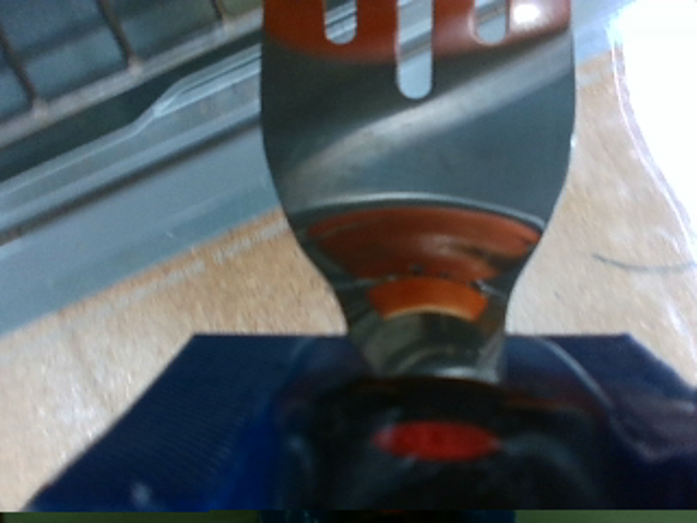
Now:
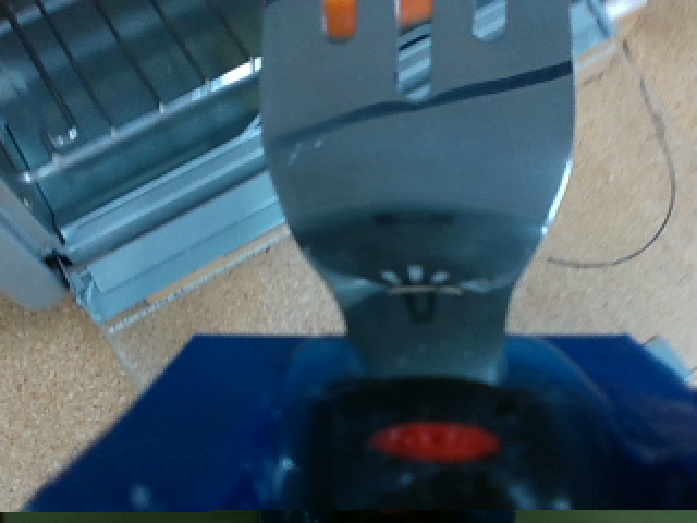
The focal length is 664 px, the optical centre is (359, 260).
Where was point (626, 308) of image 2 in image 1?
[678, 332]
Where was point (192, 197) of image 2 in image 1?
[54, 205]
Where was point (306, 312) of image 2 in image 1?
[250, 303]
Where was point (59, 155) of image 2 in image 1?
out of view
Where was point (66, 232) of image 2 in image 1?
out of view
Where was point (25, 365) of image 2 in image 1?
out of view
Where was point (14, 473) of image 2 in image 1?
out of view
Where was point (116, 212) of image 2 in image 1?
out of view
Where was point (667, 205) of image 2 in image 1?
out of view
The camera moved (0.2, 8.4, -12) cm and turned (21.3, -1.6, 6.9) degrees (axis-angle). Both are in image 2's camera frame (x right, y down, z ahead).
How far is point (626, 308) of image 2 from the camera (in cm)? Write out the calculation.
Match in image 1: (678, 332)
Lens distortion: small
Corrected for the turn = (678, 332) rotated by (-21.3, 1.6, -6.9) degrees = (761, 560)
Shift in y = 560 - 308 = 252 px
Pixels from centre = 560 - 260 = 300 px
Depth = (focal length * move down - pixels from centre * move ahead) / shift = (664 * 8.4 - 300 * (-12)) / 252 = (5577.6 - (-3600)) / 252 = 9177.6 / 252 = 36.4 cm
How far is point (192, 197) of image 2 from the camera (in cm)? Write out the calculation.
Match in image 1: (54, 205)
Lens distortion: small
Corrected for the turn = (54, 205) rotated by (-21.3, 1.6, -6.9) degrees = (73, 494)
Shift in y = 494 - 197 = 297 px
Pixels from centre = 494 - 260 = 234 px
Depth = (focal length * move down - pixels from centre * move ahead) / shift = (664 * 8.4 - 234 * (-12)) / 297 = (5577.6 - (-2808)) / 297 = 8385.6 / 297 = 28.2 cm
